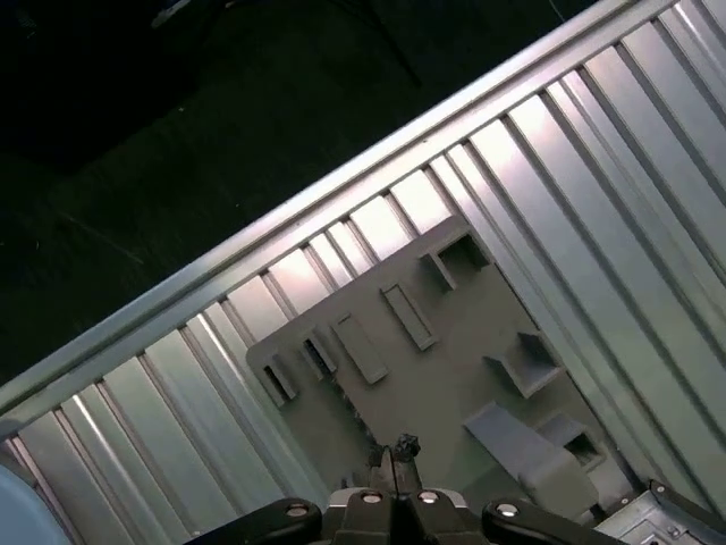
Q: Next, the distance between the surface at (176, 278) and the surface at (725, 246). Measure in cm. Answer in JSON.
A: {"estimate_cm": 45.7}
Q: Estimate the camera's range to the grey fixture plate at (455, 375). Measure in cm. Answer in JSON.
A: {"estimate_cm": 35.8}
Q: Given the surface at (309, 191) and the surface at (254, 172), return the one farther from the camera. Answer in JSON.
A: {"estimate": "surface at (254, 172)"}
